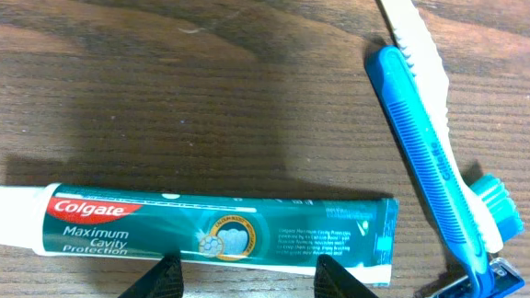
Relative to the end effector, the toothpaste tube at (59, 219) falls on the left.
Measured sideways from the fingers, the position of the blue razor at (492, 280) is 10 centimetres right.
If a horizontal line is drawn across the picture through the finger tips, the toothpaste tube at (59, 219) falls above it.
